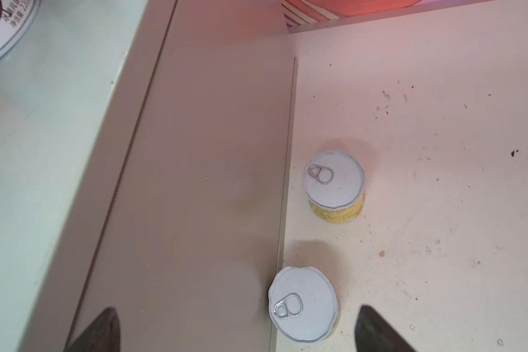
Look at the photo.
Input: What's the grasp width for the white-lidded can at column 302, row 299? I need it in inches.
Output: 2.9
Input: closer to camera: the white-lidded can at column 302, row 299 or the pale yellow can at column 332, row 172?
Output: white-lidded can
